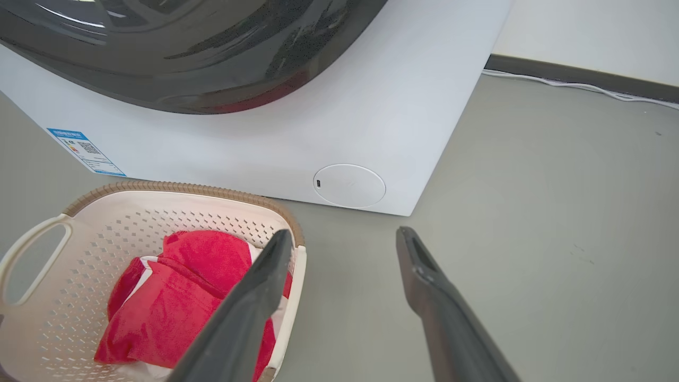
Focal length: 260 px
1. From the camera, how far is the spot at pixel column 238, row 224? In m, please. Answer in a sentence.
Relative to the camera, the spot at pixel column 238, row 224 sits at a depth of 0.354 meters.
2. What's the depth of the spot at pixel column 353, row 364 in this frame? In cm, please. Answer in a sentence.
In this image, the depth of the spot at pixel column 353, row 364 is roughly 34.5 centimeters.
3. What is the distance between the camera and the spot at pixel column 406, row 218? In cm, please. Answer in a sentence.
The spot at pixel column 406, row 218 lies at roughly 46.2 centimeters from the camera.
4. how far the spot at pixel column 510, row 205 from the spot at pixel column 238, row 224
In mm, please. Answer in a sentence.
Measured point to point, the spot at pixel column 510, row 205 and the spot at pixel column 238, row 224 are 469 millimeters apart.
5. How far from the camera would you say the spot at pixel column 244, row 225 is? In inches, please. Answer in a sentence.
The distance from the camera to the spot at pixel column 244, row 225 is 13.9 inches.
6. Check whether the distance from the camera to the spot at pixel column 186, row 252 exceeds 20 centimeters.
yes
